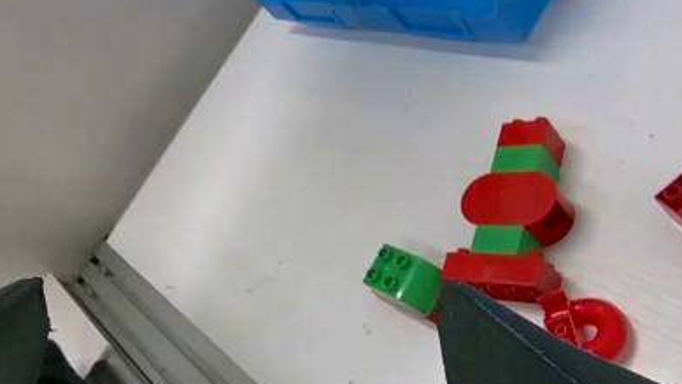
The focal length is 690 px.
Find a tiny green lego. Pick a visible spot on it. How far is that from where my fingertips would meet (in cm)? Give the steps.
Where the fingertips would meet: pixel (238, 297), depth: about 14.9 cm
Tiny green lego: pixel (400, 276), depth: about 45.0 cm
Forward = object depth - fingertip depth = 45.0 - 14.9 = 30.1 cm
Right of the fingertips: about 9.4 cm
Down from the fingertips: about 2.5 cm
Distance = sqrt(forward^2 + right^2 + down^2) = sqrt(30.1^2 + 9.4^2 + 2.5^2) = 31.6 cm
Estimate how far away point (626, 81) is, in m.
0.451
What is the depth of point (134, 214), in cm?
78.5
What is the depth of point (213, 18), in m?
0.843
